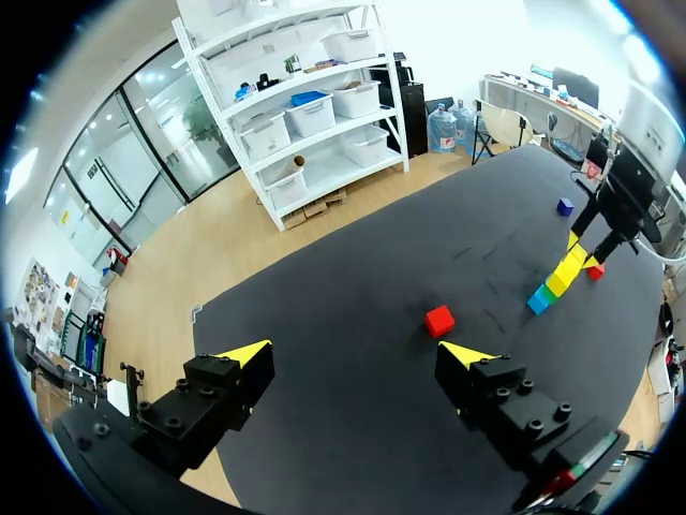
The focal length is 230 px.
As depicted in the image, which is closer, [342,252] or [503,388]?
[503,388]

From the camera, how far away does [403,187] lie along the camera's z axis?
1607 mm

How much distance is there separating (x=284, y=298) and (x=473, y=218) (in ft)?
1.273

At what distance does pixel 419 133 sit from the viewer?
1.638 metres

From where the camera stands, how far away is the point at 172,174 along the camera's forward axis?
2011mm

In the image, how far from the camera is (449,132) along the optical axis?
5.210 feet

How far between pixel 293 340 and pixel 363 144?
1454 millimetres

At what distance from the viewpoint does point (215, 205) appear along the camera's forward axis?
209.1cm

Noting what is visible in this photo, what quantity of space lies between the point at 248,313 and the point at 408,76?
1.986 metres

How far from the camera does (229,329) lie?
0.361 m

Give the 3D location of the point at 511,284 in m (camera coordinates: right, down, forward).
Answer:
(0.258, 0.037, 0.301)

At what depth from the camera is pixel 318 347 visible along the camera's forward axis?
317mm

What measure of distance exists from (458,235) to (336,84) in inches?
65.41

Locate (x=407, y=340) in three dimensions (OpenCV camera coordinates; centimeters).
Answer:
(7.6, 11.0, 29.6)

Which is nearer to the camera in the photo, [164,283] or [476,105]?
[476,105]

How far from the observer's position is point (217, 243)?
1685mm

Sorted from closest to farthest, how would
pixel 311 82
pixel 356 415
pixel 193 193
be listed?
pixel 356 415, pixel 311 82, pixel 193 193

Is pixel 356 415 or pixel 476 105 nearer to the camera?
pixel 356 415

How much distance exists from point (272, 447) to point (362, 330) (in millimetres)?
231

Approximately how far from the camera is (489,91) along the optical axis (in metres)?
1.631

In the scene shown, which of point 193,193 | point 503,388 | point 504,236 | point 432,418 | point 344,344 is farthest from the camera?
point 193,193

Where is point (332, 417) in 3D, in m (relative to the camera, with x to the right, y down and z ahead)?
(-0.027, 0.208, 0.250)

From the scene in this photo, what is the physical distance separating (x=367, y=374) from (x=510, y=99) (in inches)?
124.49
